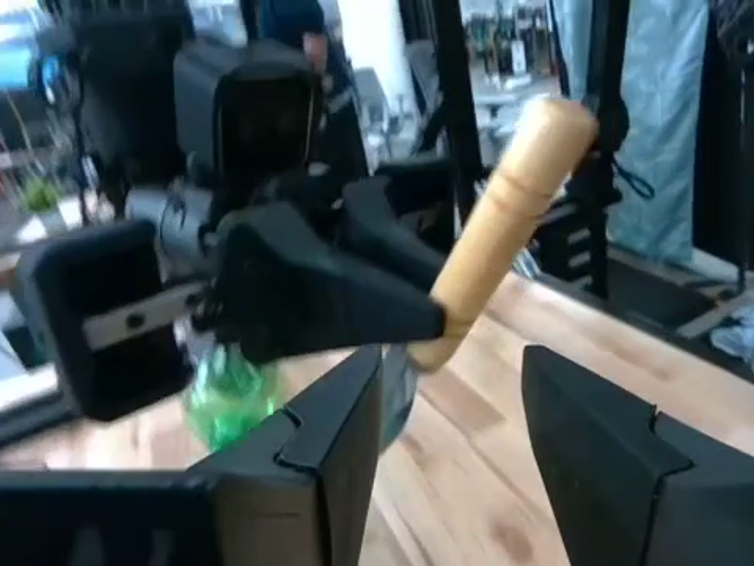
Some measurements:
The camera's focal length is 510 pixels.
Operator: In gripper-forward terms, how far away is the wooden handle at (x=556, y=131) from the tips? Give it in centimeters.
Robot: 3.3
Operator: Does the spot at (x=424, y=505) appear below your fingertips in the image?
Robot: yes
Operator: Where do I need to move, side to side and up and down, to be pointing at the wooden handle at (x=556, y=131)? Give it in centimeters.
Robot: 2.4 to the right, 4.9 up
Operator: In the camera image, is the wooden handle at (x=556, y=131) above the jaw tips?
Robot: yes
